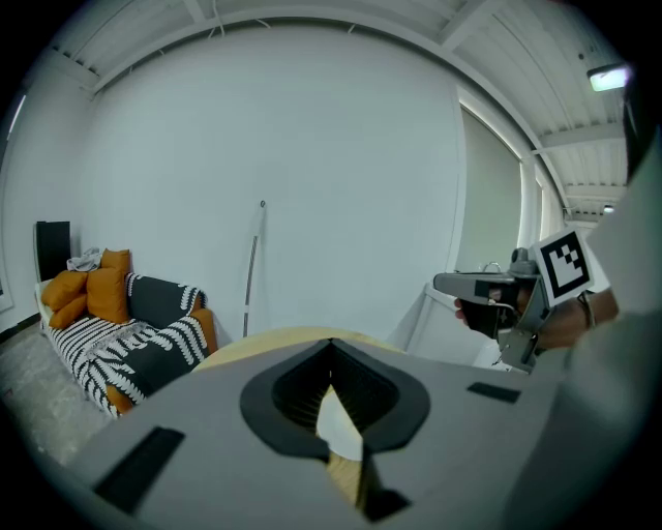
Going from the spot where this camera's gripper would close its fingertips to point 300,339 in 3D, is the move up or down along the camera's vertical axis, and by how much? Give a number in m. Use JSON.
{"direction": "down", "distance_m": 0.172}

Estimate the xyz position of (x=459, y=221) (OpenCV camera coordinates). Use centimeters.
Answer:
(86.4, -29.3, 85.4)

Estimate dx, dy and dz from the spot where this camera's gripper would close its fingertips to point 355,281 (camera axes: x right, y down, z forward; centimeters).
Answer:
(12.5, 3.7, 73.3)

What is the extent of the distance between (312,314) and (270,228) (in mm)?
514

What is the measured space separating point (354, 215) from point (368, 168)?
26.7 centimetres

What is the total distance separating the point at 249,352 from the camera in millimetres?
348

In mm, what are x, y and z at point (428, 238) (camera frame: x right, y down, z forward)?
(591, -157, 849)

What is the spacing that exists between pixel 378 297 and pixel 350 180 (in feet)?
2.172

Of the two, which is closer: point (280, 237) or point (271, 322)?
point (280, 237)

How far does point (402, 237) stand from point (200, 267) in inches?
45.08

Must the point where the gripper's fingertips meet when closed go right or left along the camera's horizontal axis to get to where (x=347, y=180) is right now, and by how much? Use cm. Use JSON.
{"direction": "right", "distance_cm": 7.2}

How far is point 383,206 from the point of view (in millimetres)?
774

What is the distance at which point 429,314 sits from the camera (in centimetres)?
86.6

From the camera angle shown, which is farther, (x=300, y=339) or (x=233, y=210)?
(x=233, y=210)

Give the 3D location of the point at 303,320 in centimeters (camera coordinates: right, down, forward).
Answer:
(-15.6, 31.9, 85.4)

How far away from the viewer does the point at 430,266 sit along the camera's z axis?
0.891 metres

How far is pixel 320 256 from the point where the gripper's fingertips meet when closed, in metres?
0.689

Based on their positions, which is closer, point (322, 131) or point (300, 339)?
point (300, 339)

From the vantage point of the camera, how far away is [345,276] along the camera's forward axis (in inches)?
32.67

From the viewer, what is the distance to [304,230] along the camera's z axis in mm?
752

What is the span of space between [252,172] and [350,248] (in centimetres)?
62.7

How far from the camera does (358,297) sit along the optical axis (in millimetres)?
867

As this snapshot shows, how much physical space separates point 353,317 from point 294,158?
3.001ft

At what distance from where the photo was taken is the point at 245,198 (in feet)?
2.228

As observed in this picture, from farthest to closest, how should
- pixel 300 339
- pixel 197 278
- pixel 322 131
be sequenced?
pixel 197 278 > pixel 322 131 > pixel 300 339

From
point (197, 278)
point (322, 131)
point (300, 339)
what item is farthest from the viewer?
point (197, 278)

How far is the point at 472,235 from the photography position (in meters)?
0.962
